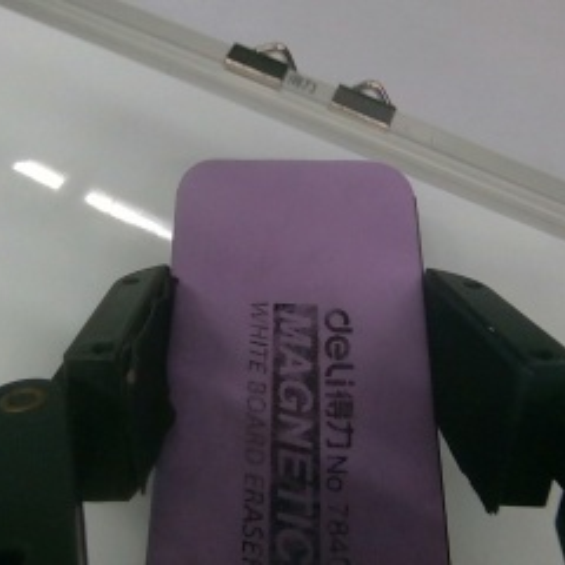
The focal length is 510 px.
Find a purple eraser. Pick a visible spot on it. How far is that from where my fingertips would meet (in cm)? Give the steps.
Where the fingertips would meet: pixel (284, 312), depth ≈ 11.2 cm
Purple eraser: pixel (297, 481), depth ≈ 7.8 cm
Ahead = object depth − fingertip depth = 7.8 − 11.2 = -3.4 cm
Right of the fingertips ≈ -0.1 cm
Down from the fingertips ≈ 2.4 cm
Straight-line distance = √(ahead² + right² + down²) = √((-3.4)² + (-0.1)² + 2.4²) = 4.2 cm
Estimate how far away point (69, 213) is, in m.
0.135
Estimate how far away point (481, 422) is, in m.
0.073
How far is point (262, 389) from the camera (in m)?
0.083
